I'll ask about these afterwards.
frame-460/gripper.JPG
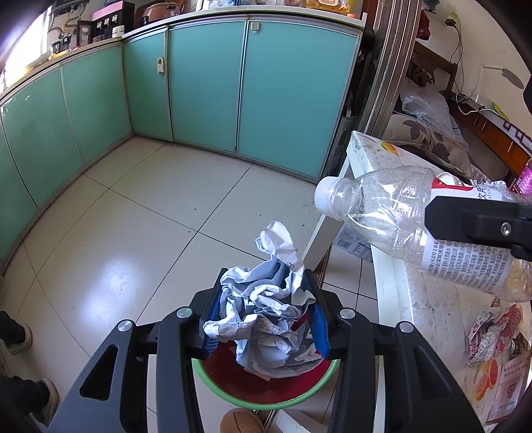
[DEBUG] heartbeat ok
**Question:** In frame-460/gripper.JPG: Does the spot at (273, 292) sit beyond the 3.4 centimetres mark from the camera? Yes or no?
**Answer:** yes

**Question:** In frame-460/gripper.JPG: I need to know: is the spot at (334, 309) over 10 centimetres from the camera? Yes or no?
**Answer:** no

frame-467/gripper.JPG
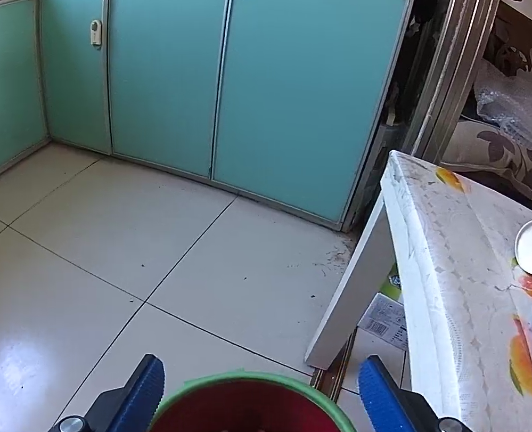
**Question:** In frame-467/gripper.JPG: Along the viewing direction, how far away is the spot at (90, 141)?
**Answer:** Approximately 112.8 centimetres.

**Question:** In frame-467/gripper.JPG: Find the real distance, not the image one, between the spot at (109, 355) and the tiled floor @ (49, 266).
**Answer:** The distance is about 33.0 centimetres.

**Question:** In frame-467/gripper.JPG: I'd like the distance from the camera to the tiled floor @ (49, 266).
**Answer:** Maybe 70.7 centimetres.

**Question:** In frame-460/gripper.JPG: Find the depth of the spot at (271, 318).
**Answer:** Roughly 7.5 centimetres from the viewpoint.

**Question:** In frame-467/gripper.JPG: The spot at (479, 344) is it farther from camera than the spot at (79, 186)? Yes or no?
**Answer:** no

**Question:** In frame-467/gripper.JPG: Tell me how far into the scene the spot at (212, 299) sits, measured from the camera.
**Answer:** I'd say 71.6 centimetres.

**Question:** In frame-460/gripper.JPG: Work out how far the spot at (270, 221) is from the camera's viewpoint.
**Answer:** I'd estimate 77.5 centimetres.

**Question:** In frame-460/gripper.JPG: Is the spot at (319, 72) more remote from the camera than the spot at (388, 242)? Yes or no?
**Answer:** yes

